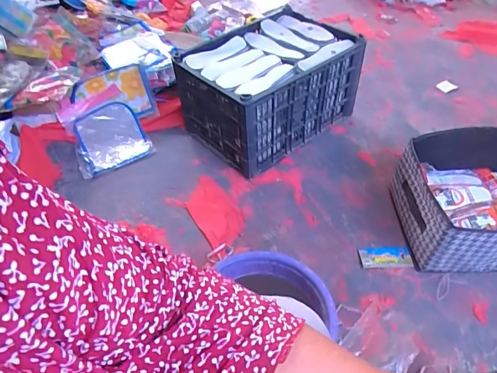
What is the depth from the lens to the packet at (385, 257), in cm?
93.1
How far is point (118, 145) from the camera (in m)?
1.266
